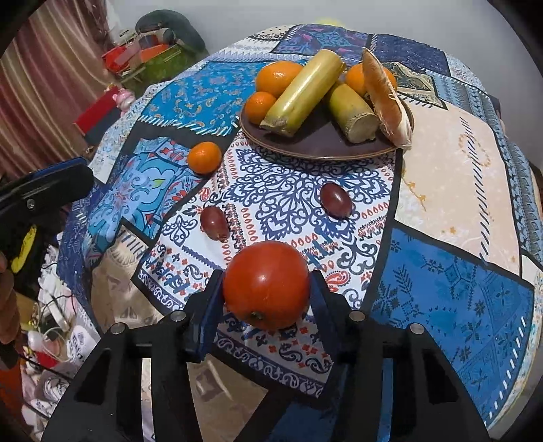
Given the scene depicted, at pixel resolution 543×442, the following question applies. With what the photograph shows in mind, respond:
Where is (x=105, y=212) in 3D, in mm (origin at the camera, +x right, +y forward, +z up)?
(-198, 206, 16)

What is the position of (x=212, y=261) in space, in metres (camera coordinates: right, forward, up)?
(-0.038, 0.146, -0.026)

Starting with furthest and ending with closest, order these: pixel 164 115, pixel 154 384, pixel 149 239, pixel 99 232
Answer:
pixel 164 115
pixel 99 232
pixel 149 239
pixel 154 384

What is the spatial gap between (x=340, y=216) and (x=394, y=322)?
0.269ft

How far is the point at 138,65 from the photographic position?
88.5cm

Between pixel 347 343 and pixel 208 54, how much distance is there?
1.786 metres

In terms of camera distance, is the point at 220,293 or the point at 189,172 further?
the point at 189,172

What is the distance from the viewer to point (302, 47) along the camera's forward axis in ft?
1.100

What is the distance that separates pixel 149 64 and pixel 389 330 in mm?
1561

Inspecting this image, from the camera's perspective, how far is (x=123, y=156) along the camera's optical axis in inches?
11.05

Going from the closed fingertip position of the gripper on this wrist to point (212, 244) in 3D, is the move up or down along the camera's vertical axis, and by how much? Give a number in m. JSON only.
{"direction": "up", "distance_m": 0.022}

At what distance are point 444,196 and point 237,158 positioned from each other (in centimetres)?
20.0

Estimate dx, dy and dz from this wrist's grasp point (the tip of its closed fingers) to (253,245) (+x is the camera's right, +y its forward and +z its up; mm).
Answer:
(-7, -16, 26)

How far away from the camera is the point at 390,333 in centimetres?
6.4

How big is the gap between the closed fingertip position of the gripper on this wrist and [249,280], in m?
0.036

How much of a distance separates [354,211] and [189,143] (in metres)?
0.208

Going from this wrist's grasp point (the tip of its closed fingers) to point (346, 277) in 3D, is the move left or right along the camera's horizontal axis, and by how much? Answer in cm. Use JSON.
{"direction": "right", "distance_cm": 5.0}

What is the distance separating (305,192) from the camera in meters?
0.164

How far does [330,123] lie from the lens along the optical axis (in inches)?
7.67

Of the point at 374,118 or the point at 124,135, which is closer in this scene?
the point at 374,118

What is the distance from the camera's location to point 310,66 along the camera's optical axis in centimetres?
15.7

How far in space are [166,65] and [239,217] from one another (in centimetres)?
150.7

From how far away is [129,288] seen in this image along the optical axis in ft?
0.484

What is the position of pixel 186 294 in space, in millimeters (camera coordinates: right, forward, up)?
(-55, 135, -49)

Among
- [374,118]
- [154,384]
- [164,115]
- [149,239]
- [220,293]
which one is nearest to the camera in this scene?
[154,384]

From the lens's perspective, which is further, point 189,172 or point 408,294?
point 189,172

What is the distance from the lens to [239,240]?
153mm
